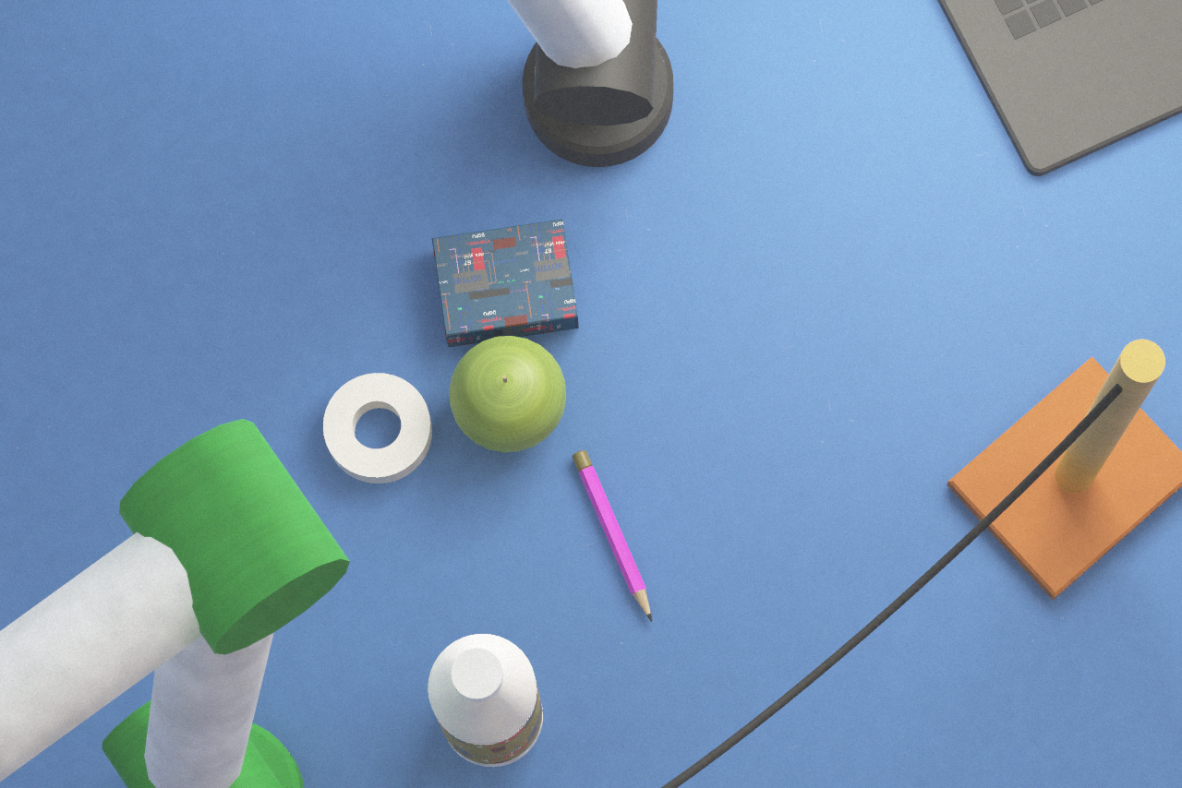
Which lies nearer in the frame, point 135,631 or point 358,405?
point 135,631

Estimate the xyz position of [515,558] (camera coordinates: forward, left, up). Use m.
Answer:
(2.014, 0.049, -0.107)

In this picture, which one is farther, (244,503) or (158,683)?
(158,683)

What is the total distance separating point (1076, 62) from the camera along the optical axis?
207.6 centimetres

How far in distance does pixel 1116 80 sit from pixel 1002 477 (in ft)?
0.932

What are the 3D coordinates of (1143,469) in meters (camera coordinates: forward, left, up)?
(2.004, -0.356, -0.048)

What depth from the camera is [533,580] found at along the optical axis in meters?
2.010

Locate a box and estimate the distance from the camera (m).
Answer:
(505, 282), 2.027 m

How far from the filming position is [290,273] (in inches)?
81.24

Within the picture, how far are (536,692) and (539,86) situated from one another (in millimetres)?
385

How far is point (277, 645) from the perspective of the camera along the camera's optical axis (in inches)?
78.86

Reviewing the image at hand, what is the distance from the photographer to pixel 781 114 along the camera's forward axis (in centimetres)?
208.3

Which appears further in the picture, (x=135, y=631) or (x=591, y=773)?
(x=591, y=773)

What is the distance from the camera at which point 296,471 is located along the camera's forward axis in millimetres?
2031

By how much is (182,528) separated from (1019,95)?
2.819 ft

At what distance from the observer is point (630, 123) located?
2.047 m

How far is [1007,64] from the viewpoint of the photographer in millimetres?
2076

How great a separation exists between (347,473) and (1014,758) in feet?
1.531
